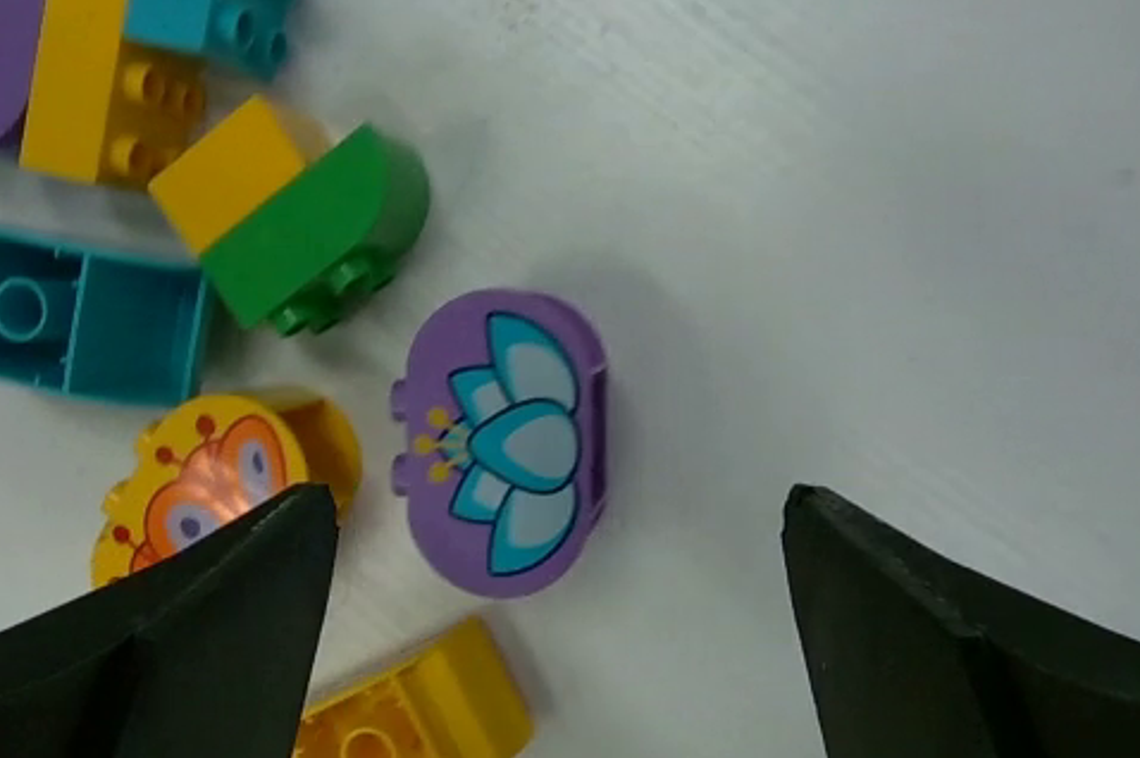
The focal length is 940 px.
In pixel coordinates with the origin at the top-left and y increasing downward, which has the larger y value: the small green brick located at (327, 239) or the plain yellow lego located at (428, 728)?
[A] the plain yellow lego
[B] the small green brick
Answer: [A] the plain yellow lego
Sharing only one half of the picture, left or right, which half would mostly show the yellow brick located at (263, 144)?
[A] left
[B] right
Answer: [A] left
